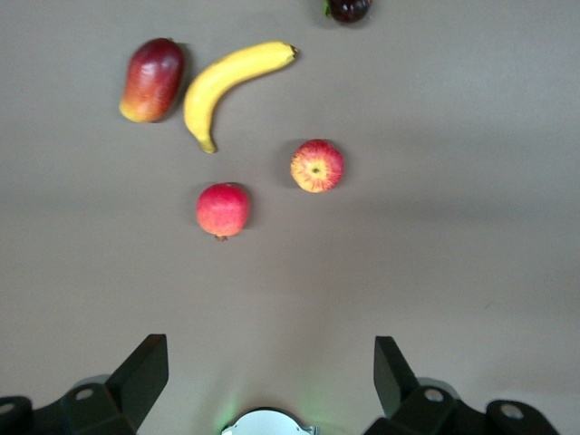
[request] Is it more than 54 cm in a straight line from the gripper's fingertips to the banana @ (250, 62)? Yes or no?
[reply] no
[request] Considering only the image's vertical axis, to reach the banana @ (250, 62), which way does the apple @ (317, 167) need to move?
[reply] up
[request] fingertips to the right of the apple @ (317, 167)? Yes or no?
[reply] no
